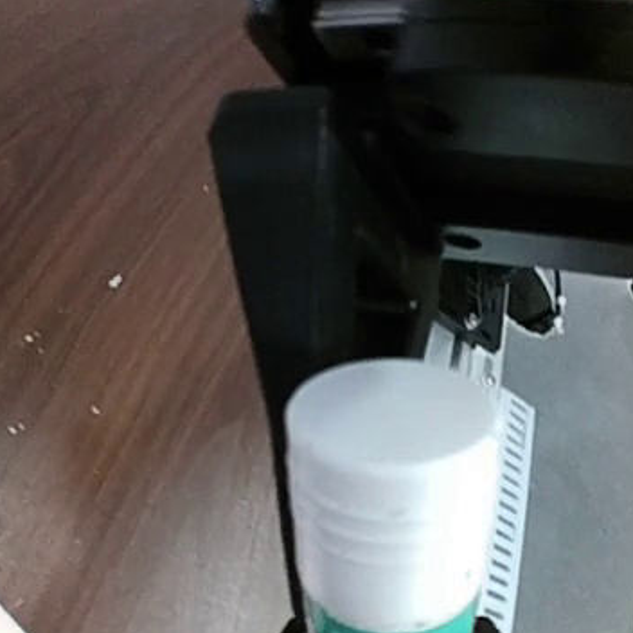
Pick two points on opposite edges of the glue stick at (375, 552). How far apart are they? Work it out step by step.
True span ≈ 2.0 cm
Edge pixels: (297, 552), (486, 552)
Apparent span = 486 - 297 = 189 px
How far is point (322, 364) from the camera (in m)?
0.08
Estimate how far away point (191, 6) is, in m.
0.46
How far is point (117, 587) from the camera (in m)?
0.24
